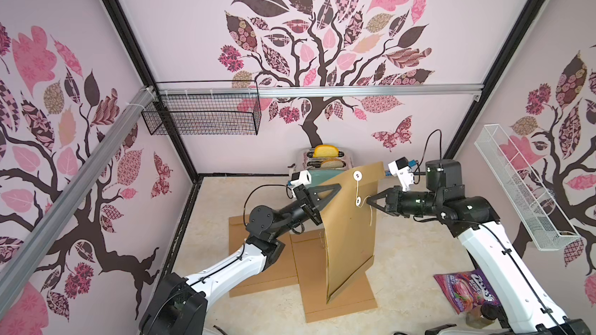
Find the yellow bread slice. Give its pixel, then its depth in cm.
(324, 150), 104.3 cm
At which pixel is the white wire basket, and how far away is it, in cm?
(534, 210), 77.0 cm
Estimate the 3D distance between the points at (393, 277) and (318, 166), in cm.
49.8
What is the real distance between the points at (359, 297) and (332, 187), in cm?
45.1
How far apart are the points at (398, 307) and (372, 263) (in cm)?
18.4
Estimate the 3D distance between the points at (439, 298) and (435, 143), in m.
0.665
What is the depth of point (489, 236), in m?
0.458
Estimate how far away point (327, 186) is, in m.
0.635
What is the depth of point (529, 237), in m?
0.723
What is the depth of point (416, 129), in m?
1.101
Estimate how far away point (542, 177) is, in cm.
73.7
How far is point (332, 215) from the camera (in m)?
0.611
